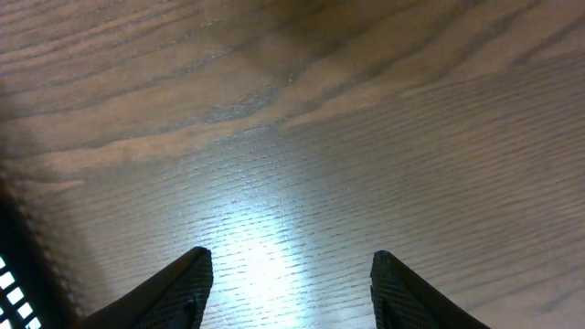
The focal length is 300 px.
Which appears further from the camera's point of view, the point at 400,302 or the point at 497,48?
the point at 497,48

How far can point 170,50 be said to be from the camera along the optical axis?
177 mm

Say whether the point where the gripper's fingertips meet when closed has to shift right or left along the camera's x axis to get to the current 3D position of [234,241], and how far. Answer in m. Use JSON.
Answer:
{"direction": "left", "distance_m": 0.038}

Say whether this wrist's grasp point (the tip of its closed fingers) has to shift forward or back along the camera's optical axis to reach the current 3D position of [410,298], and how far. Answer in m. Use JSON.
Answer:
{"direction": "back", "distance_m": 0.029}

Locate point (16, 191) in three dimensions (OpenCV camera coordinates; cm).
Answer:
(-18.7, 1.9, 20.1)

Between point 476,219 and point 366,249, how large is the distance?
0.250ft

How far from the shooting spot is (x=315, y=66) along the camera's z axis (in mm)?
177

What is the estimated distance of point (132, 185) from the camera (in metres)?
0.198

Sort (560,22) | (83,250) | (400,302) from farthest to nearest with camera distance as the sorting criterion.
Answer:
(83,250) → (560,22) → (400,302)

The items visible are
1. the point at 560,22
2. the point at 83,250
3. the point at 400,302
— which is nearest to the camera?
the point at 400,302

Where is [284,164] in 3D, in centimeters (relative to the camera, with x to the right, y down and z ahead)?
(-0.3, 0.1, 19.2)

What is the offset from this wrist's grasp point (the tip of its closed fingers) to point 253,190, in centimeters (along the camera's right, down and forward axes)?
(-2.4, -1.7, 10.2)

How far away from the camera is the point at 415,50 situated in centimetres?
17.3

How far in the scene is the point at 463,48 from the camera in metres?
0.172

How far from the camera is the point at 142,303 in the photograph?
0.203 feet

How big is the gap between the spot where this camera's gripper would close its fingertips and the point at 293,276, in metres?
0.126

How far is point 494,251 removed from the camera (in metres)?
0.203

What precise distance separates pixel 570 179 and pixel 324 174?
0.159 meters

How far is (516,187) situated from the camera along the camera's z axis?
192mm

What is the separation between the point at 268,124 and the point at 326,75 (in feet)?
0.152

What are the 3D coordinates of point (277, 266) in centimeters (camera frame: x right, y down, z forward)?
(-0.9, 7.3, 21.0)

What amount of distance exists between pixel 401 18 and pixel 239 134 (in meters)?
0.118

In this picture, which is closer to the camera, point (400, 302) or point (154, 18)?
point (400, 302)

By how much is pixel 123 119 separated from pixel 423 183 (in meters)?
0.197

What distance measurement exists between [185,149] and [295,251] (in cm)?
10.2

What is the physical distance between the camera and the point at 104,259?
21.2cm

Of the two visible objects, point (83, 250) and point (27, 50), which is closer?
point (27, 50)
